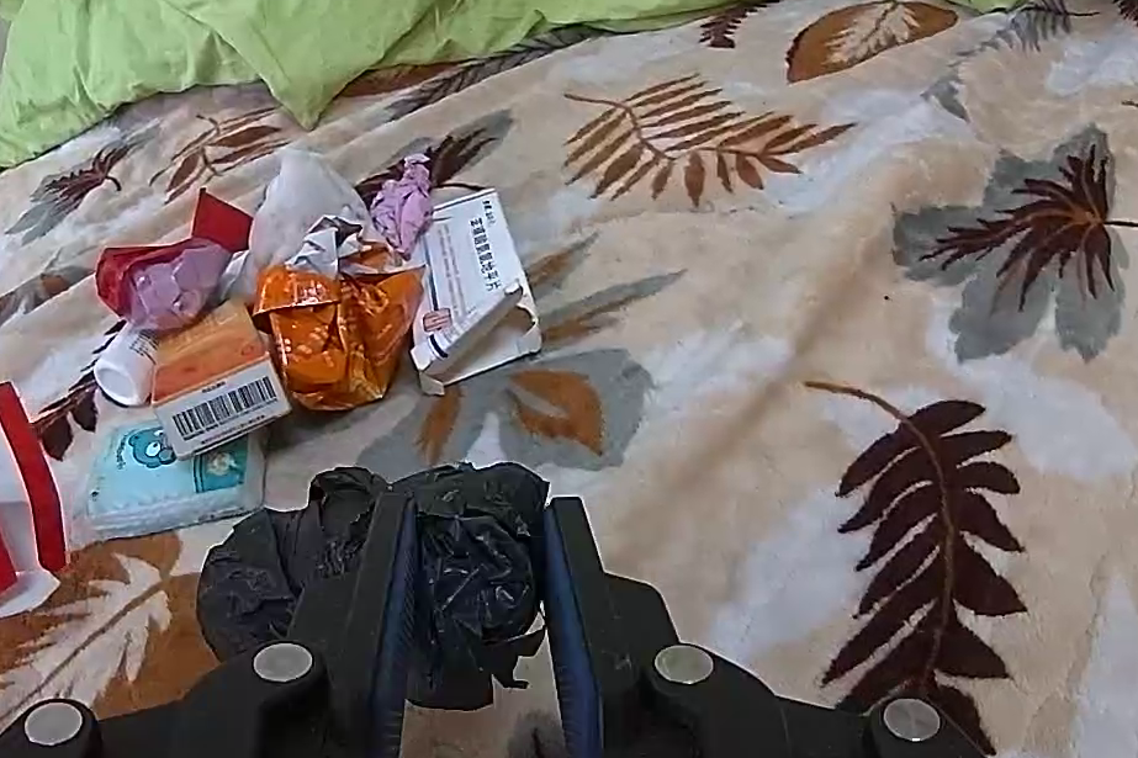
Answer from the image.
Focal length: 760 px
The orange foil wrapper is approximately 2.1 inches in width.
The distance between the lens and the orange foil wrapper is 11.1 inches.
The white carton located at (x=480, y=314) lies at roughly 10.9 inches from the camera.
